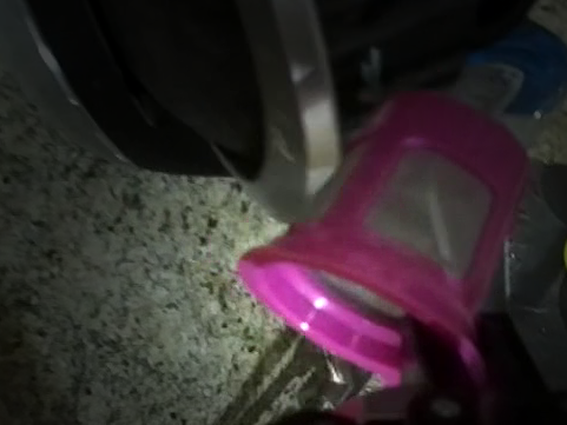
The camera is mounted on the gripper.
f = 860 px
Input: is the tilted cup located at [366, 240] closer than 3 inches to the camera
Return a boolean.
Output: false
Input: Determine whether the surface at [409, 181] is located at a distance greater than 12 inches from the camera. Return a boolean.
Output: false
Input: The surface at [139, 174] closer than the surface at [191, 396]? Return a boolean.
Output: true
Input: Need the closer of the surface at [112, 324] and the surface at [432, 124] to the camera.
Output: the surface at [432, 124]
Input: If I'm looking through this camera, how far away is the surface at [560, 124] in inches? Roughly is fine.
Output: about 24 inches
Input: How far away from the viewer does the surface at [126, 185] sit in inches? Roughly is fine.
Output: about 25 inches
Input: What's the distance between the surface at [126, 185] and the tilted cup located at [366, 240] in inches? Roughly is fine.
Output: about 19 inches
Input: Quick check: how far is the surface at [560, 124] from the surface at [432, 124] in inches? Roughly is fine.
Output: about 18 inches
